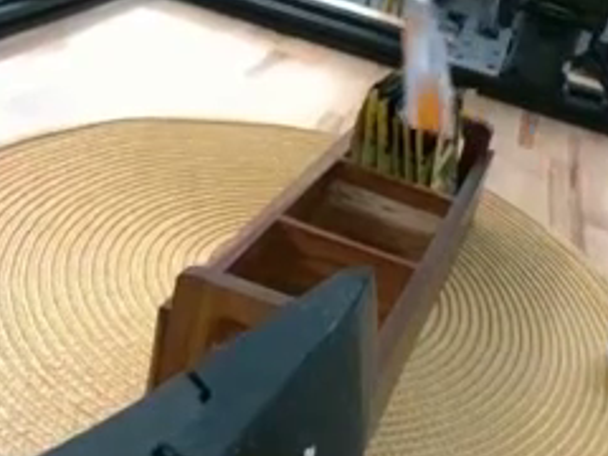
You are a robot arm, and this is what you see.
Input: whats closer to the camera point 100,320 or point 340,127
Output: Point 100,320 sits closer.
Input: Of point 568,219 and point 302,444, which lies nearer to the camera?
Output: The closer one is point 302,444.
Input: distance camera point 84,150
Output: That's 49.8 cm.
